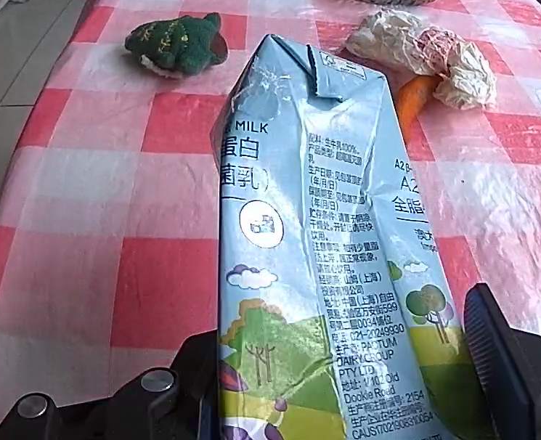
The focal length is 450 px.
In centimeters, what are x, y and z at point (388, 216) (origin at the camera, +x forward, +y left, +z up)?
(10.9, -3.0, 0.1)

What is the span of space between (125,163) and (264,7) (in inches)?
7.86

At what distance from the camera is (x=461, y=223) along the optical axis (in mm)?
217

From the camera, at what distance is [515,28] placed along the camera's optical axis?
0.378m

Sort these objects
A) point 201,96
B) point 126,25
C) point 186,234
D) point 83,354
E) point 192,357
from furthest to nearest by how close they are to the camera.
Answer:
point 126,25 → point 201,96 → point 186,234 → point 83,354 → point 192,357

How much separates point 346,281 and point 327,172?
2.7cm

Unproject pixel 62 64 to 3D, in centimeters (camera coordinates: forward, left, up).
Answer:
(27.1, 14.8, 10.1)

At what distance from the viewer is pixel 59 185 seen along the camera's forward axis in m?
0.211

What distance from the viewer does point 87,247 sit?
192mm

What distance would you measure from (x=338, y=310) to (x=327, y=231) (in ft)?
0.060

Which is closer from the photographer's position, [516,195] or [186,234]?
[186,234]

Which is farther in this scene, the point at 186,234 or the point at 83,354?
the point at 186,234

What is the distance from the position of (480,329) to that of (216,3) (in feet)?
1.097

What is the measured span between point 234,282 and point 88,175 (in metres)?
0.161

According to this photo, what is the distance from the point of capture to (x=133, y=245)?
7.68 inches

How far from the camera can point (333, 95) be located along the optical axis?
112 millimetres

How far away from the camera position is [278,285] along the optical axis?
9.0 centimetres

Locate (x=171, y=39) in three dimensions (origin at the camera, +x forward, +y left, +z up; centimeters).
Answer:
(26.2, 6.6, 11.1)

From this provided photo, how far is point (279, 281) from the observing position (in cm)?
9.0

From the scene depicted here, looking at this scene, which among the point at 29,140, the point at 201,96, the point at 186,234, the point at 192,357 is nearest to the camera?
the point at 192,357

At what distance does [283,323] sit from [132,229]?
0.132 meters

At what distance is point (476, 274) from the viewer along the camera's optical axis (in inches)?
7.76

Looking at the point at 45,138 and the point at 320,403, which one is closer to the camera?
the point at 320,403
